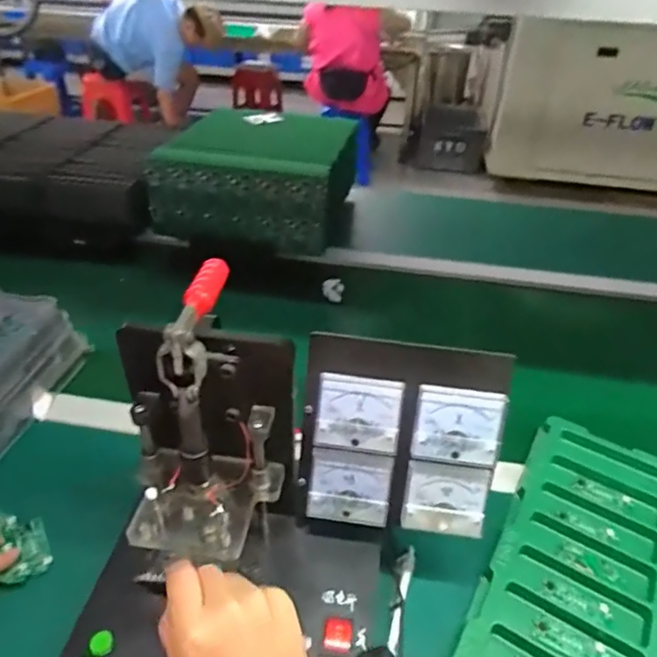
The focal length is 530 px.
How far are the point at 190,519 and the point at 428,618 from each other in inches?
8.81

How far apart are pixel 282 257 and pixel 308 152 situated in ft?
0.775

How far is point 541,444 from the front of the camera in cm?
59.1

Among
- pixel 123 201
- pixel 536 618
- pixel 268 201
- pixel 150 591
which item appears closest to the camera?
pixel 150 591

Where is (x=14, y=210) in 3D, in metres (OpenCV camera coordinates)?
(-0.587, -0.220, 0.992)

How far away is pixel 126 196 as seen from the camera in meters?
0.942

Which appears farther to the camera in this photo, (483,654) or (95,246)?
(95,246)

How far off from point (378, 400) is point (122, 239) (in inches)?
29.38

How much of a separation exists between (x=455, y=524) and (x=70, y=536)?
1.145 feet

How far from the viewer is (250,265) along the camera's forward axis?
0.974 metres

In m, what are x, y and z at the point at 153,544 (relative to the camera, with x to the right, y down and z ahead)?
(-0.120, 0.148, 0.364)

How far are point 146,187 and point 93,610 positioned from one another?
0.701 metres

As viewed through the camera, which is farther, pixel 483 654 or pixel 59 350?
pixel 59 350

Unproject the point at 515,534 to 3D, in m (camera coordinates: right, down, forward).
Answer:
(0.173, 0.191, 0.491)

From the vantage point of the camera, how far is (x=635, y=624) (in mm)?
443

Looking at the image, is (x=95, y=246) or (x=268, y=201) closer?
(x=268, y=201)

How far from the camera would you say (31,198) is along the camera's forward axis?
3.136ft

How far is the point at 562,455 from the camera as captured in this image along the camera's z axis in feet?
1.899

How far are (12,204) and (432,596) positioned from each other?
0.970 meters

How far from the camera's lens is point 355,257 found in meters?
0.933

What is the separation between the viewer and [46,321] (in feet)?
2.131

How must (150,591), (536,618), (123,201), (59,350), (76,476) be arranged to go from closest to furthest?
(150,591) < (536,618) < (76,476) < (59,350) < (123,201)

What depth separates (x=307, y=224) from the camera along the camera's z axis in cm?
87.9
